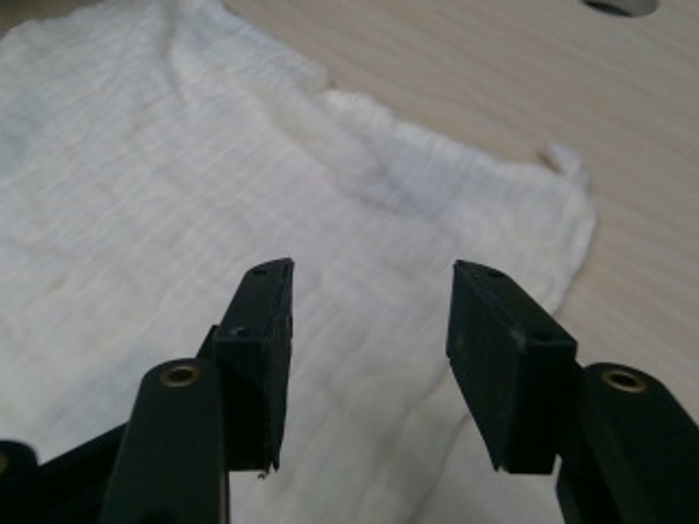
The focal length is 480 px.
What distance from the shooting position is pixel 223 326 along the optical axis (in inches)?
2.81

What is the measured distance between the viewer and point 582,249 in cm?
18.8

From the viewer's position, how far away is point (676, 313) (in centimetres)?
17.5

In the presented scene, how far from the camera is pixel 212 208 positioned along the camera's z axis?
0.19 m

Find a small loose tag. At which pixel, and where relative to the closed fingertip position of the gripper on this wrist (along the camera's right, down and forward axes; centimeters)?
(566, 164), offset (9.1, -5.1, 9.8)

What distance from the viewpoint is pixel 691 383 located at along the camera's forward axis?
0.531 ft

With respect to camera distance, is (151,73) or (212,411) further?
(151,73)

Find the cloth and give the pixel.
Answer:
(81,219)

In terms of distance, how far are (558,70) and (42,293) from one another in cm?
25.5

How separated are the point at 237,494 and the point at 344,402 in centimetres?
4.1

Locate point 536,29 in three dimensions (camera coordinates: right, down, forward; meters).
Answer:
(0.101, -0.127, 0.262)

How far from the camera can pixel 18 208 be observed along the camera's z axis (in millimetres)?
184

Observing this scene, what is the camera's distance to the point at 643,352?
0.547 feet

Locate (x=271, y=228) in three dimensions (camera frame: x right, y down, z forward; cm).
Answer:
(-3.1, -1.3, 18.5)

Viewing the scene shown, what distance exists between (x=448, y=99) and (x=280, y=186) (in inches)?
3.74

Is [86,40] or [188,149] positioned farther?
[86,40]

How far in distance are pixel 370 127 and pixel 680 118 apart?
0.15 meters

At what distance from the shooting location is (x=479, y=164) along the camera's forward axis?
20.8 centimetres

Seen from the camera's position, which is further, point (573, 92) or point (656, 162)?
point (573, 92)
